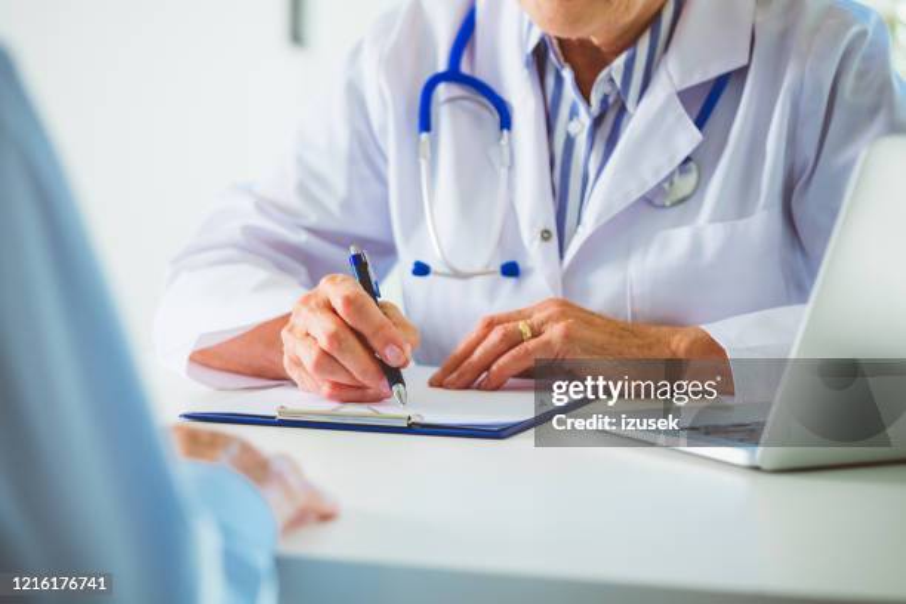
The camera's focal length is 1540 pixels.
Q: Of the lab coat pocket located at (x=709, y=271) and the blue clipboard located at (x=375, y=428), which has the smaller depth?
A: blue clipboard
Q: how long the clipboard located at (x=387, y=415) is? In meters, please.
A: 0.30
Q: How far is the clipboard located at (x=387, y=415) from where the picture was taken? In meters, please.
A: 1.12
